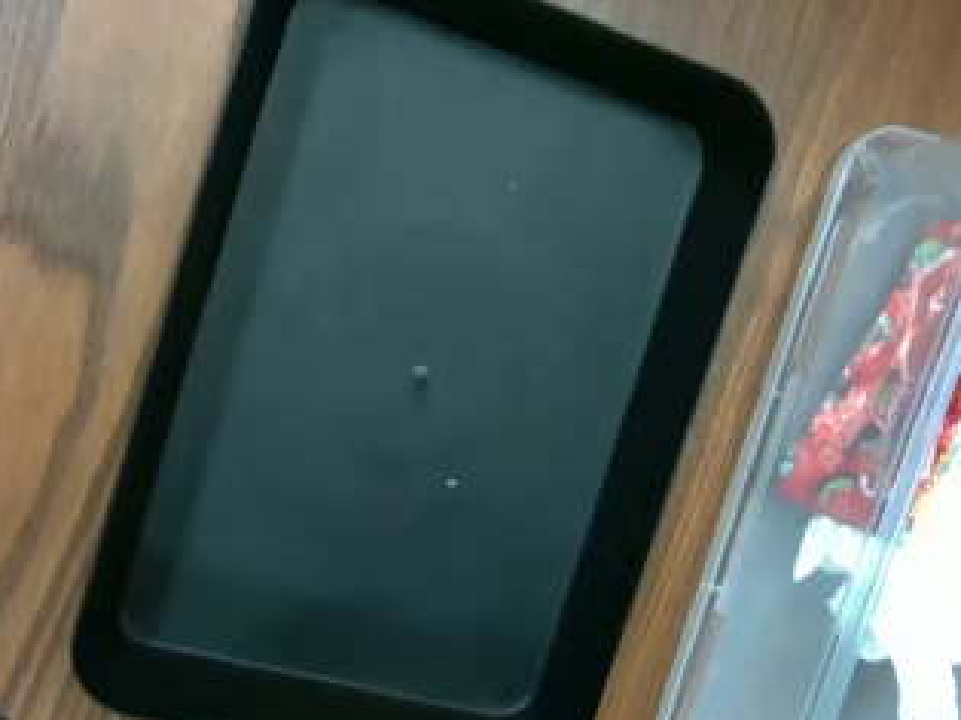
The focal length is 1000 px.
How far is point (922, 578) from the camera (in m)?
0.380
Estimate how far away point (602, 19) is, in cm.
37.2
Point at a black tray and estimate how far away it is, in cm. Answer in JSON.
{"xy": [483, 184], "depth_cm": 37.0}
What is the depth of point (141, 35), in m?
0.336
